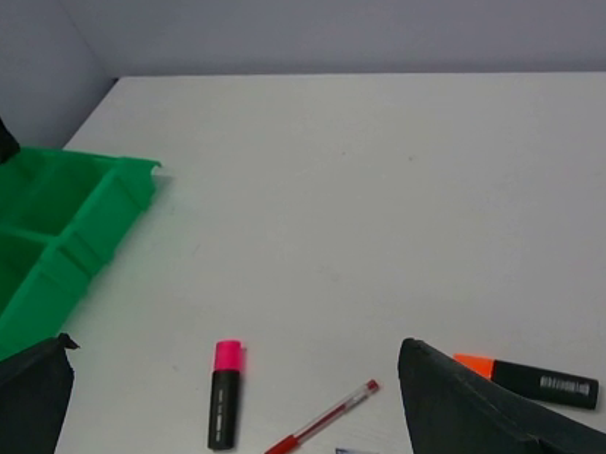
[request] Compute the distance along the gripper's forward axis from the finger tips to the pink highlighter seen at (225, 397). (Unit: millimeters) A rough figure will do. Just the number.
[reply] 173
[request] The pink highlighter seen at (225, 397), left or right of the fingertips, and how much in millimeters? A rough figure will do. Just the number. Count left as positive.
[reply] 22
